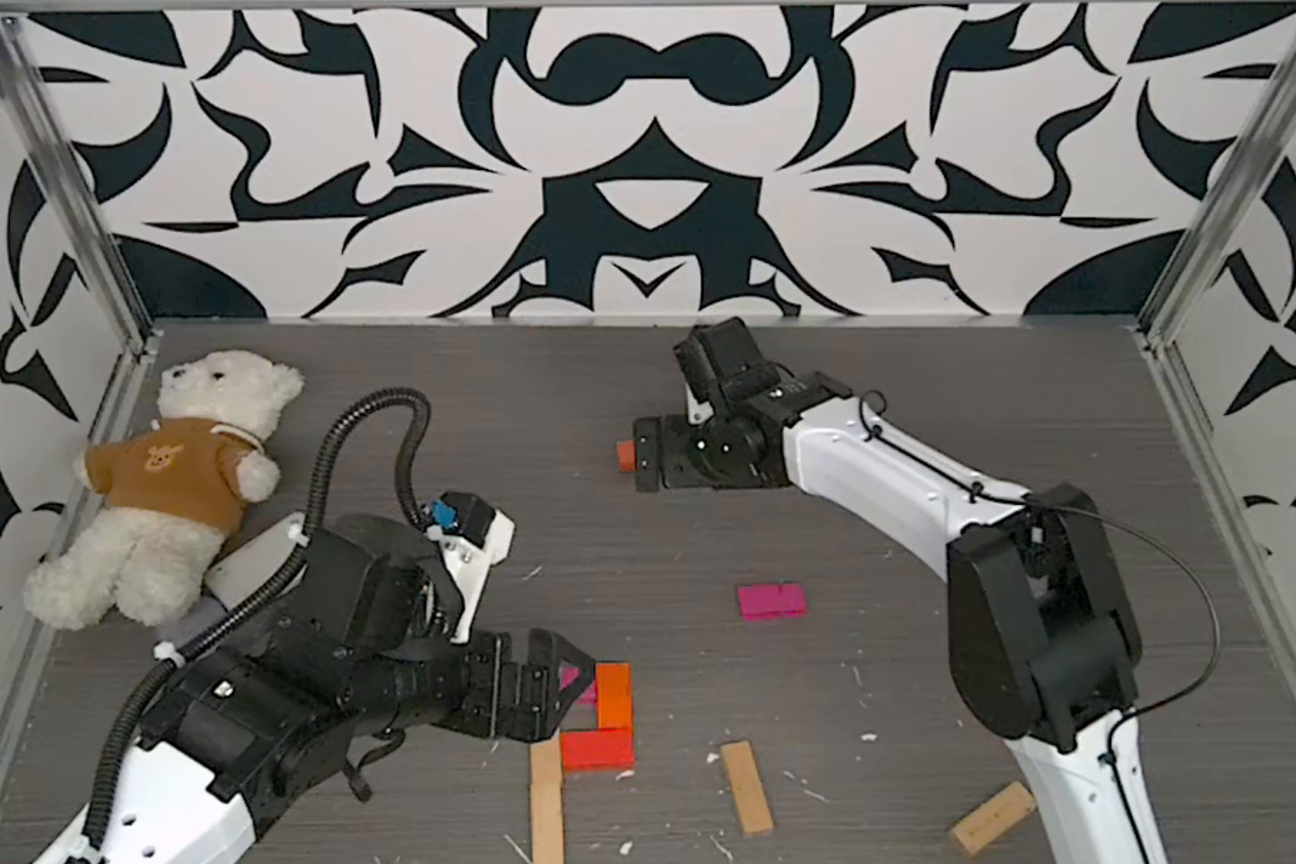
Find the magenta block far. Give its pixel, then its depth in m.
(756, 600), 1.000 m
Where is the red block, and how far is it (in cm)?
(607, 748), 91.3 cm
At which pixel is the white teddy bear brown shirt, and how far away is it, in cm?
(172, 491), 99.6 cm
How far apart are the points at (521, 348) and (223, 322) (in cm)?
34.9
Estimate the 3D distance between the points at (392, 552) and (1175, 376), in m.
1.047
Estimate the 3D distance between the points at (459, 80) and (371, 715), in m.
0.664
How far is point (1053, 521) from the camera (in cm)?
62.0
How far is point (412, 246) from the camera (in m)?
1.198
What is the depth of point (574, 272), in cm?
123.0
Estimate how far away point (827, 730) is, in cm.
93.5
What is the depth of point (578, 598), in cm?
100.8
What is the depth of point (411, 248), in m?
1.198
